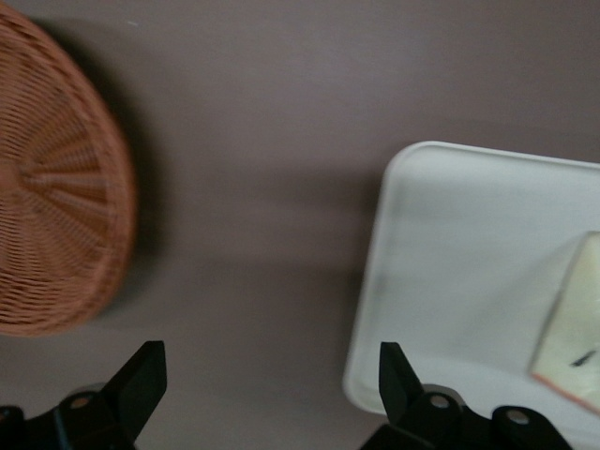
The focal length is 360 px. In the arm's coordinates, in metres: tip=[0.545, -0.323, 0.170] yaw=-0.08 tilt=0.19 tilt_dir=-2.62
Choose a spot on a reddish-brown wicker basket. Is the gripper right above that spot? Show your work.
Reddish-brown wicker basket: pixel (67, 192)
Spot straight below the gripper: (316, 237)
Gap right in the picture ≈ -0.232 m
Gap up in the picture ≈ 0.041 m
Picture right, in the arm's axes = (cos(yaw), sin(yaw)) = (cos(-0.08), sin(-0.08)) = (0.997, -0.080)
Picture up, in the arm's axes = (-sin(yaw), cos(yaw)) = (0.080, 0.997)
Move = gap right × picture right + gap up × picture up = -0.232 × (0.997, -0.080) + 0.041 × (0.080, 0.997) = (-0.228, 0.059) m
Goal = tip + move = (0.545, -0.323) + (-0.228, 0.059) = (0.317, -0.264) m
Length of the move = √((-0.228)² + 0.059²) = 0.236 m
Lined up (within 0.02 m)? 0.236 ≥ 0.02, so no
